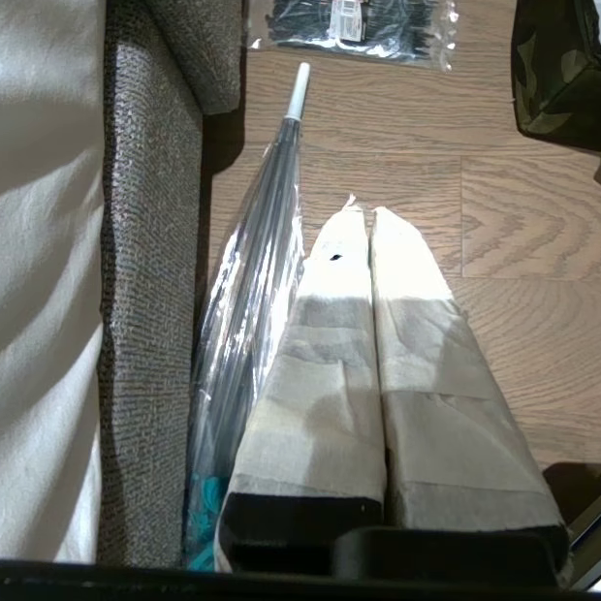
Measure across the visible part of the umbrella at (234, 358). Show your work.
True span ≈ 44.7 cm
Edges: (183, 546), (303, 109)
Apparent span = √((303 - 183)² + (546 - 109)²) = 453 px
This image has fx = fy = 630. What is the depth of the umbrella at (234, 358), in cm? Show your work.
Depth = focal length × true span / apparent span = 630 × 44.7 / 453 = 62.2 cm
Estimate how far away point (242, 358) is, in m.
0.597
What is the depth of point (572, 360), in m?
0.638
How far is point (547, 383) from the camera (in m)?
0.636
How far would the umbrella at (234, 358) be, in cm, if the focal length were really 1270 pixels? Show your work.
Depth = focal length × true span / apparent span = 1270 × 44.7 / 453 = 125.3 cm
